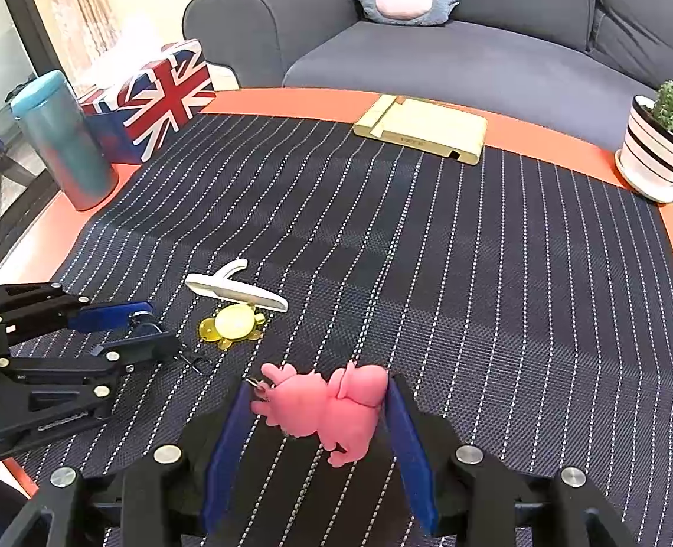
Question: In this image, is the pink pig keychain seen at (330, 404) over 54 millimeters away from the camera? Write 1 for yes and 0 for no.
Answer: 1

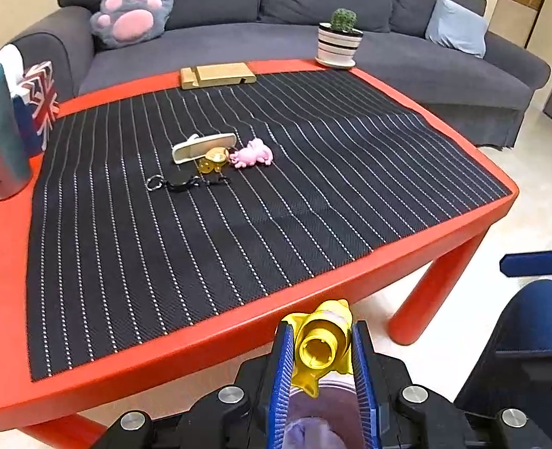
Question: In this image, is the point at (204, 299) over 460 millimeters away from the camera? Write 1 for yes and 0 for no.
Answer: 0

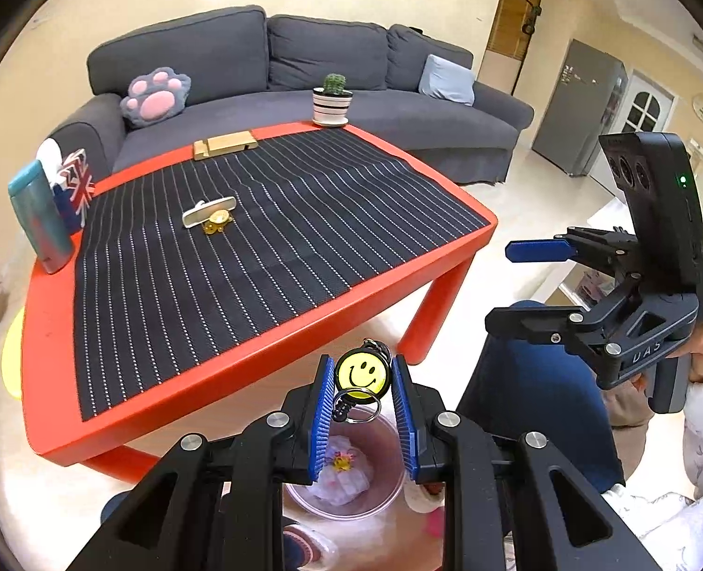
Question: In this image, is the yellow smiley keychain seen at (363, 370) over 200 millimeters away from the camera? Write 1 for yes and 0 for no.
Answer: 0

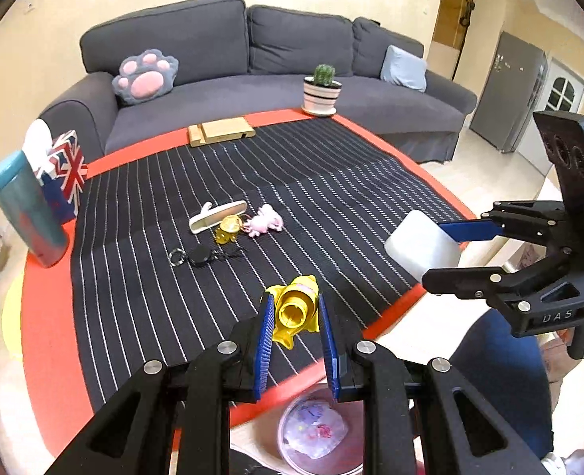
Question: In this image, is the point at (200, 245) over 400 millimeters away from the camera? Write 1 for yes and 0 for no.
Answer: 0

